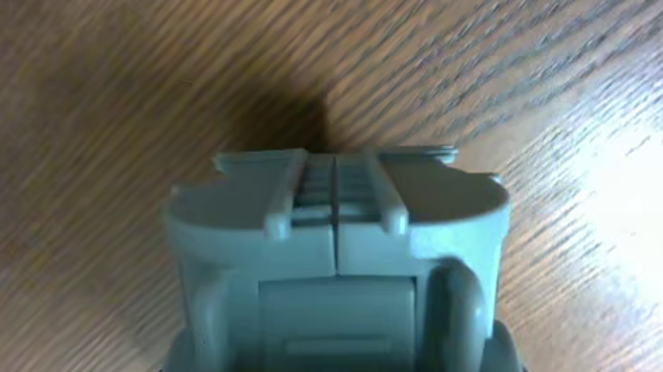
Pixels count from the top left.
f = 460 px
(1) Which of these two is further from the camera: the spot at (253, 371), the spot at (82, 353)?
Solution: The spot at (82, 353).
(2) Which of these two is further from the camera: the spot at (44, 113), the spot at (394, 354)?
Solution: The spot at (44, 113).
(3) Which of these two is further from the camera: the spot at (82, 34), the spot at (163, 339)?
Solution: The spot at (163, 339).
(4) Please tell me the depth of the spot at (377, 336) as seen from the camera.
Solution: 2.4 in.
